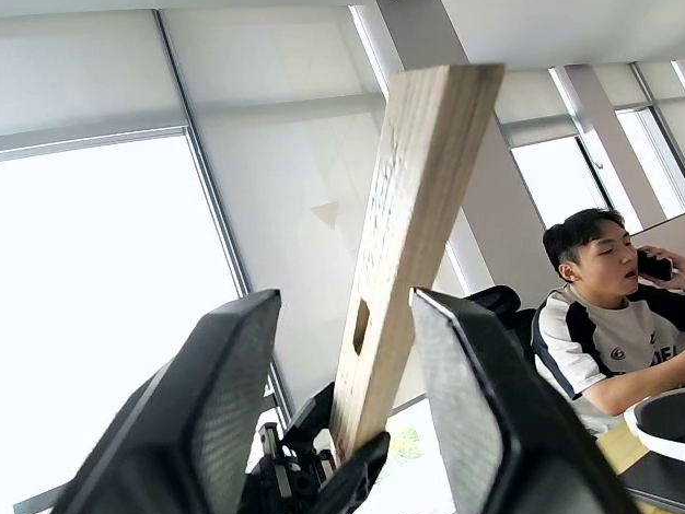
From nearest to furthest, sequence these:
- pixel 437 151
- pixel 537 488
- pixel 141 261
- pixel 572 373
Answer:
1. pixel 537 488
2. pixel 437 151
3. pixel 572 373
4. pixel 141 261

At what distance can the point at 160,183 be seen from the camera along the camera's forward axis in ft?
4.879

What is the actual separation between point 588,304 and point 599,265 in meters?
0.120

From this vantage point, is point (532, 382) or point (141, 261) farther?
point (141, 261)

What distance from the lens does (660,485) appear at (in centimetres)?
47.4

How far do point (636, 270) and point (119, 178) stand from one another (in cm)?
186.2

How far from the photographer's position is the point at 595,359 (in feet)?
2.943

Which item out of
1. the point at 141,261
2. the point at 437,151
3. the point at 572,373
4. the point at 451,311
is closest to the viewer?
the point at 451,311

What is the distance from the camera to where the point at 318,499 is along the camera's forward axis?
0.200 meters

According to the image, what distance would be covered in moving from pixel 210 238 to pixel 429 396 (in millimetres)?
1548

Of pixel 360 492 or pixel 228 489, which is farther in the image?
pixel 360 492

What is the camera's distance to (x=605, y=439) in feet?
2.270

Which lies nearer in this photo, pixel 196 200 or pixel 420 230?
pixel 420 230

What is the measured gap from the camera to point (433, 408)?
0.264 feet

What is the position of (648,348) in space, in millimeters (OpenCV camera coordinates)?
(846, 253, 894)

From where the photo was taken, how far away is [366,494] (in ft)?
0.678

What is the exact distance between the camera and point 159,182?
58.60 inches

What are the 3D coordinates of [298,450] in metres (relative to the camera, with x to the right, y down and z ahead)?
(-0.031, 0.137, 0.228)

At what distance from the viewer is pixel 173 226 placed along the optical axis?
4.795ft

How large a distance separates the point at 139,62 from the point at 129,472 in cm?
194.3

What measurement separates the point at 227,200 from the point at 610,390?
1532 mm

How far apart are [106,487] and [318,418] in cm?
21.9

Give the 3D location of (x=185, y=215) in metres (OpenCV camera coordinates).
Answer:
(-0.693, -0.179, 1.488)
